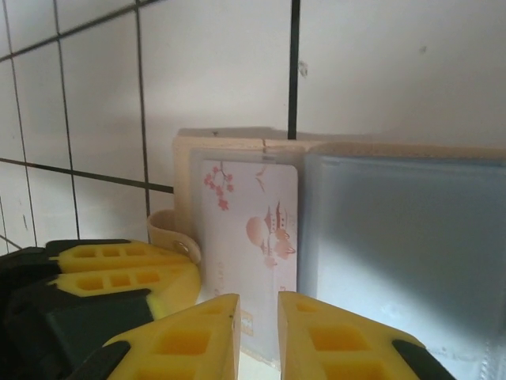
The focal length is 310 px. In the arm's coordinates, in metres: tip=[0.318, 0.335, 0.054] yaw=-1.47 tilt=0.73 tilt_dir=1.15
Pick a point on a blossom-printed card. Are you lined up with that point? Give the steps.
Blossom-printed card: at (249, 229)
Going straight down, the gripper lands at: (316, 271)
Error right in the image ≈ -0.030 m
Error up in the image ≈ 0.013 m
Image right, in the arm's axes = (cos(yaw), sin(yaw)) = (cos(-1.47), sin(-1.47)) = (0.101, -0.995)
Image up, in the arm's axes = (-sin(yaw), cos(yaw)) = (0.995, 0.101)
Move = error right * image right + error up * image up = -0.030 * (0.101, -0.995) + 0.013 * (0.995, 0.101) = (0.010, 0.031) m
New position = tip + move = (0.318, 0.335) + (0.010, 0.031) = (0.328, 0.366) m
Distance to move = sqrt(0.010^2 + 0.031^2) = 0.033 m
Lined up (within 0.02 m)? 0.033 >= 0.02, so no
